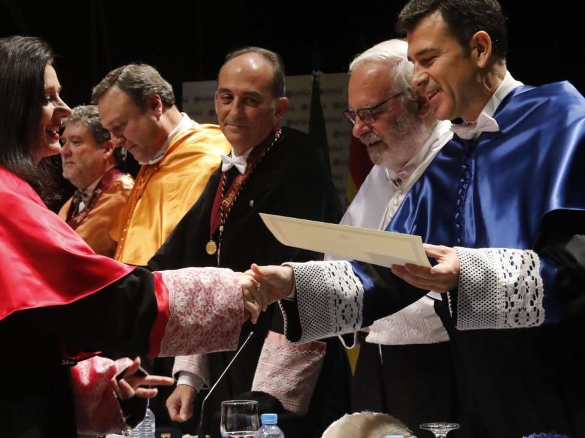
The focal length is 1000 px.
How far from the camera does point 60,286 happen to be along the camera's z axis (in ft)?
6.82

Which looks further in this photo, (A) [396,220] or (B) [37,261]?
(A) [396,220]

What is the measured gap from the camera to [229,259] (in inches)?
140

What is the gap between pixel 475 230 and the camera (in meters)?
2.59

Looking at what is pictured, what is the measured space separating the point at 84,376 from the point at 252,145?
1521mm

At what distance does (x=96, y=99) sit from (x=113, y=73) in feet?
0.69

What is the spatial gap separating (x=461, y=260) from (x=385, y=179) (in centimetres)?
105

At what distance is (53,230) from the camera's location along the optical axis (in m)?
2.12

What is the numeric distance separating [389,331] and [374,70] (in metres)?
0.84

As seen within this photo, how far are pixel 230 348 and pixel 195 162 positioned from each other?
6.68 feet

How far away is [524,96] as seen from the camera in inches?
104

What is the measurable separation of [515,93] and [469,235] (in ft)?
1.31

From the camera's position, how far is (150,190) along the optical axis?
4.32 m

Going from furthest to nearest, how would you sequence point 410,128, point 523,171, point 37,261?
point 410,128 > point 523,171 > point 37,261

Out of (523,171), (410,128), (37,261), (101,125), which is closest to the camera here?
(37,261)

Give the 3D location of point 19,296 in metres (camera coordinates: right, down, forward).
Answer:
(-0.55, 0.16, 2.02)

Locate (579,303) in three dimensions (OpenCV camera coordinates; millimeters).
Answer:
(641, 189, 2256)

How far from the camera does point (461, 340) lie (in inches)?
100.0

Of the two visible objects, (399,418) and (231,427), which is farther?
(399,418)

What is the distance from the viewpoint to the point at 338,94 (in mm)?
6203

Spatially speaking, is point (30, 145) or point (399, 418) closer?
point (30, 145)

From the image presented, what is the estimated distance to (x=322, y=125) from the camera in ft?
21.0

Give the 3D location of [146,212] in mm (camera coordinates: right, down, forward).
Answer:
(-627, -29, 4301)
